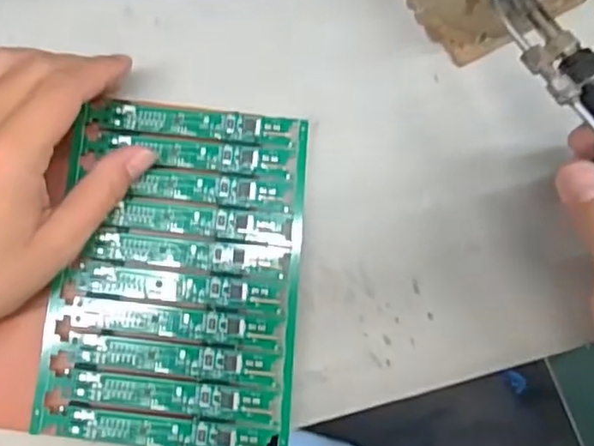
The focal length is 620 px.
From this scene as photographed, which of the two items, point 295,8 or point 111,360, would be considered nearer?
point 111,360

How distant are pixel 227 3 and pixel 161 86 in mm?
62

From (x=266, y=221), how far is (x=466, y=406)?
0.944 ft

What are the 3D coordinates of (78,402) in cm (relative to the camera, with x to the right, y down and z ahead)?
(-10.5, 8.6, 29.4)

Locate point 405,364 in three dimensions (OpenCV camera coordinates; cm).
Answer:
(5.1, 6.9, 33.8)

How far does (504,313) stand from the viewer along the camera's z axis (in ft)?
1.148

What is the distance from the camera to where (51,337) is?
29.4 cm

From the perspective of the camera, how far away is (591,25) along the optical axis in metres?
0.379

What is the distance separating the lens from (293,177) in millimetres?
320

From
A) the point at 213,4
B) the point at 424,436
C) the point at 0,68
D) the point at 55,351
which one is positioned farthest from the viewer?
the point at 424,436

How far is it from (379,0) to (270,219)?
144mm

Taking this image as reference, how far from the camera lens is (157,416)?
298 millimetres

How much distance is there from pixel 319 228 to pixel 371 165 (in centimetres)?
4.4

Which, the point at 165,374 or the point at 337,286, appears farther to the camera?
the point at 337,286

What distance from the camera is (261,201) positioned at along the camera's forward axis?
317mm

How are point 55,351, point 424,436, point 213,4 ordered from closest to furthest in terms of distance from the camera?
point 55,351, point 213,4, point 424,436

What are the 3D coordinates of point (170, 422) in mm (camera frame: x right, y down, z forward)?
(-61, 93, 299)

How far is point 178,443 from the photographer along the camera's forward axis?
29.9cm

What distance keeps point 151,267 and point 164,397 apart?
61mm

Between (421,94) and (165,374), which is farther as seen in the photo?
(421,94)

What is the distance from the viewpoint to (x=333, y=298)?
335 mm

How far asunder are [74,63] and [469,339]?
24.1 cm

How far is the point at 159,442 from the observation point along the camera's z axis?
297mm
